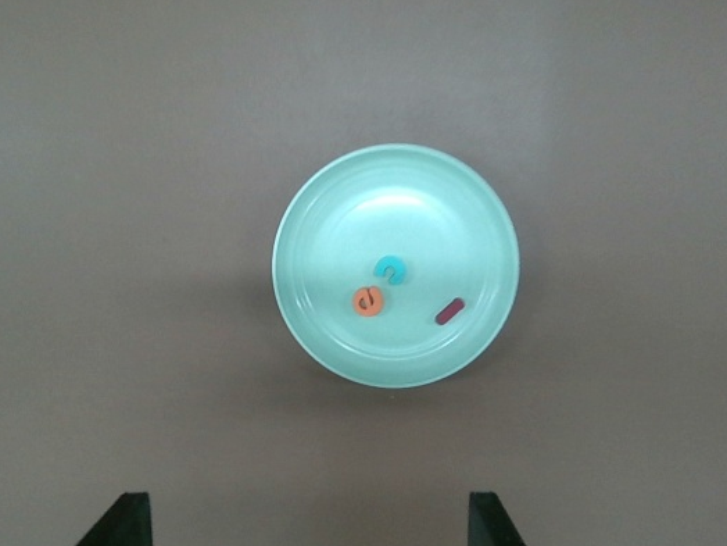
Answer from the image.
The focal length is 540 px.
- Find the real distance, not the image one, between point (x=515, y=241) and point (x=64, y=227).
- The segment joining point (x=515, y=241) and point (x=64, y=227) has a length of 38.1 cm.
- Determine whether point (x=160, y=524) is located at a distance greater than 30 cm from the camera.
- yes
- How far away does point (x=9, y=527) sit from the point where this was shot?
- In camera coordinates, point (x=9, y=527) has a depth of 50.6 cm.
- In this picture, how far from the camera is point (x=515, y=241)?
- Along the camera's viewing axis, point (x=515, y=241) is 42.7 cm out.
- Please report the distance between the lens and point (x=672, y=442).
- The image puts point (x=672, y=442) at a depth of 47.7 cm.
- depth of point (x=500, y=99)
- From the lens, point (x=500, y=99) is about 43.8 cm away.
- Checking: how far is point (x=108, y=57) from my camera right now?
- The image puts point (x=108, y=57) at a depth of 43.9 cm.
